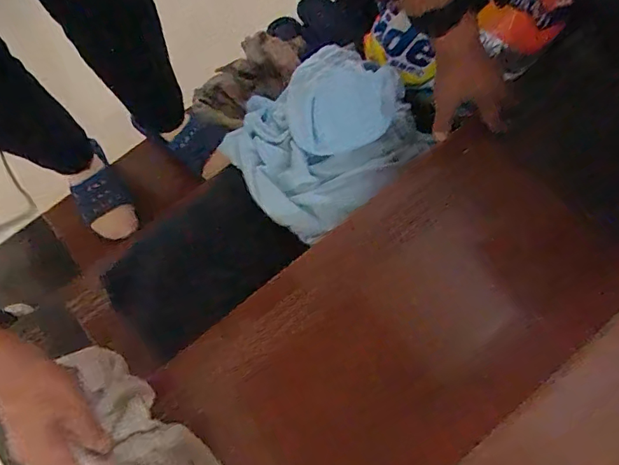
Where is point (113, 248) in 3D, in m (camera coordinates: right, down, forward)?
(-0.378, 0.031, 0.912)

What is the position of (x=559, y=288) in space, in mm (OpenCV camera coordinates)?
(319, 71, 604)

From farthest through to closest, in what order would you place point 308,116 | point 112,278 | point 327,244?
1. point 112,278
2. point 327,244
3. point 308,116

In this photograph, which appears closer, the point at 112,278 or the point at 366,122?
the point at 366,122

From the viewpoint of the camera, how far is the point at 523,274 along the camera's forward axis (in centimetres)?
63.7

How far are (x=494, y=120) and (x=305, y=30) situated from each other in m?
0.61

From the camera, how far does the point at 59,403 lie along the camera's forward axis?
417mm

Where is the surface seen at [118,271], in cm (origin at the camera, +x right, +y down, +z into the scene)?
(-36.5, 7.4, 90.5)

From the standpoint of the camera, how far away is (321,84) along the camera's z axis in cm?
69.0

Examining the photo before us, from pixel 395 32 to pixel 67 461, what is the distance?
0.67 m

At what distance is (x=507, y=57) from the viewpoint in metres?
0.60

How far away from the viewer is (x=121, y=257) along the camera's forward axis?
0.91 metres

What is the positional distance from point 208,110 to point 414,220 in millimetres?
507

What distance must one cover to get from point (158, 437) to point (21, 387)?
129mm

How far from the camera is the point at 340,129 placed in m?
0.67

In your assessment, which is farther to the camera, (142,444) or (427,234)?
(427,234)

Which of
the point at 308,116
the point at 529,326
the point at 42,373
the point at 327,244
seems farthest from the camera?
the point at 327,244

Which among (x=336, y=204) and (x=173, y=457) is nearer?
(x=173, y=457)

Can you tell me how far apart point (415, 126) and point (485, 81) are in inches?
6.93

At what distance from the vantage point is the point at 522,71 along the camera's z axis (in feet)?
1.95

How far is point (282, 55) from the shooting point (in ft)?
3.03

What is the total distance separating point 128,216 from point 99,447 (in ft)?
1.89

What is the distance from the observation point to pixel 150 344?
2.881 feet
